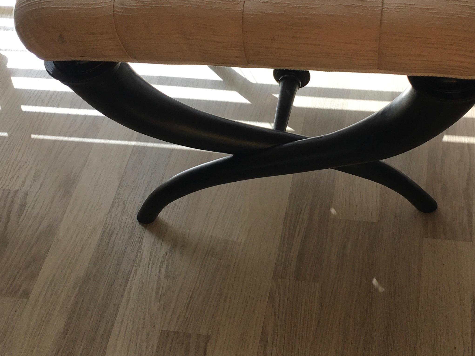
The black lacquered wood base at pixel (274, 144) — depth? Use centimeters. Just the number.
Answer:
117
